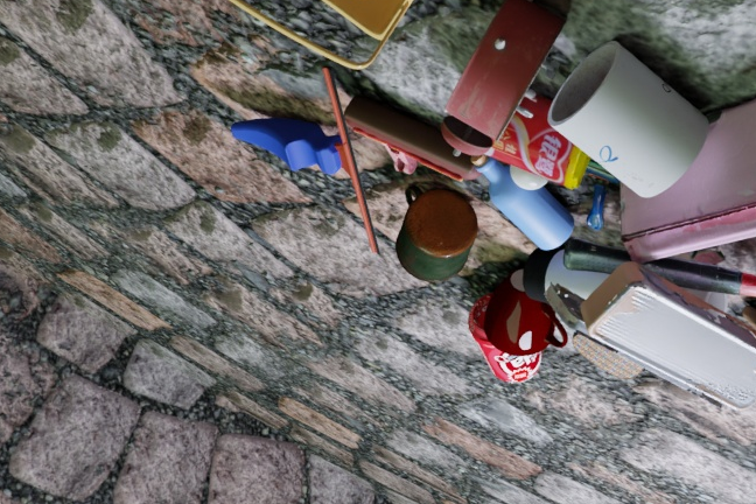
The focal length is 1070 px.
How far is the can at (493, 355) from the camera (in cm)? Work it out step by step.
Edges: (473, 305), (535, 376)
True span ≈ 12.2 cm
Span in pixels = √((535 - 473)² + (376 - 305)²) = 94 px
Distance = focal length × true span / span in pixels = 1070 × 12.2 / 94 = 138.9 cm
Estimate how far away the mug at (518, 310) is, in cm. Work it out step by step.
Edges: (509, 275), (563, 346)
True span ≈ 10.6 cm
Span in pixels = √((563 - 509)² + (346 - 275)²) = 89 px
Distance = focal length × true span / span in pixels = 1070 × 10.6 / 89 = 127.4 cm
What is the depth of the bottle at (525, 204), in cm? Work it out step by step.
Edges: (483, 164), (566, 240)
True span ≈ 11.3 cm
Span in pixels = √((566 - 483)² + (240 - 164)²) = 113 px
Distance = focal length × true span / span in pixels = 1070 × 11.3 / 113 = 107.0 cm
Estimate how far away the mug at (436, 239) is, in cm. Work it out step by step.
Edges: (436, 186), (436, 281)
True span ≈ 10.7 cm
Span in pixels = 281 - 186 = 95 px
Distance = focal length × true span / span in pixels = 1070 × 10.7 / 95 = 120.5 cm
